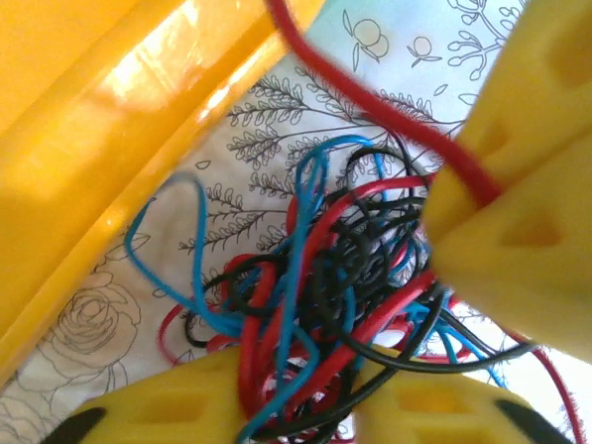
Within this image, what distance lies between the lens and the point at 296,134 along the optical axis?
118 mm

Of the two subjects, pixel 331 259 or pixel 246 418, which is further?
pixel 331 259

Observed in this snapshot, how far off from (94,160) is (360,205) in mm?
69

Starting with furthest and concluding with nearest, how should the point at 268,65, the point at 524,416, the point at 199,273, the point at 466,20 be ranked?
the point at 466,20, the point at 199,273, the point at 268,65, the point at 524,416

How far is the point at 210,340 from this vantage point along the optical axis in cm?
10.8

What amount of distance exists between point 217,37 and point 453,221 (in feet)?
0.19

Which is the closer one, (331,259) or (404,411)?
(404,411)

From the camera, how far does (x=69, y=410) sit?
0.10 metres

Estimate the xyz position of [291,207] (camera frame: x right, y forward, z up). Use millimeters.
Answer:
(-1, 116, 4)

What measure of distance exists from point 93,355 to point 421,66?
0.438 feet

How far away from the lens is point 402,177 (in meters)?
0.12

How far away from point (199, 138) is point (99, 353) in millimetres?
65

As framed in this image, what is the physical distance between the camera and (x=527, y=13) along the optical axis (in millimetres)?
48

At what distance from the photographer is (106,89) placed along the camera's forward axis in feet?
0.21

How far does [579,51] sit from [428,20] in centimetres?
10.3

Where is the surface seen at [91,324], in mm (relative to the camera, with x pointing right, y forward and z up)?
(-54, 102, -27)

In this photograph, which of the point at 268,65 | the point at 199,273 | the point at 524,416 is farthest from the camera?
the point at 199,273

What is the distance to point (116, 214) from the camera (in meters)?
0.07

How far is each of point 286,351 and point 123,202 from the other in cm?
4.4

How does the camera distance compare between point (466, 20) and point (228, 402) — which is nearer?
point (228, 402)

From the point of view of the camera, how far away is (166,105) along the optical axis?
74 mm

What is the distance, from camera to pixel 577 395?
0.469 ft

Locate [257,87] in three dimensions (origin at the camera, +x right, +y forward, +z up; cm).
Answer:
(-1.2, 11.5, 4.0)
